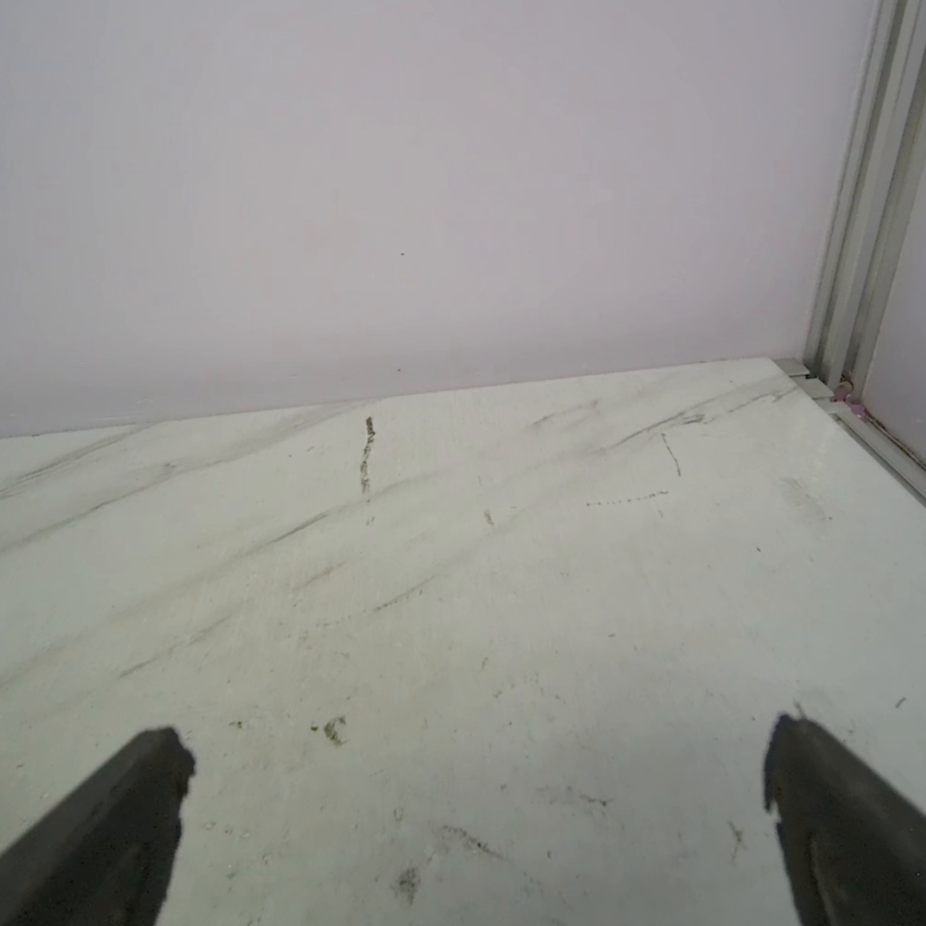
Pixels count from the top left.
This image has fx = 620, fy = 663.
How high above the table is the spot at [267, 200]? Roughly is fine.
roughly 12 cm

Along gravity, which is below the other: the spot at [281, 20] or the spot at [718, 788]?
the spot at [718, 788]

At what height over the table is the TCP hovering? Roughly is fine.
roughly 12 cm

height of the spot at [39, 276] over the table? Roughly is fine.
roughly 9 cm

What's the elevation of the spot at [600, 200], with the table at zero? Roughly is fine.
roughly 11 cm

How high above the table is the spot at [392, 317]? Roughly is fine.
roughly 4 cm

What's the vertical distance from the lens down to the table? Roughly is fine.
roughly 21 cm

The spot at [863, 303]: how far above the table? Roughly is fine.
roughly 4 cm

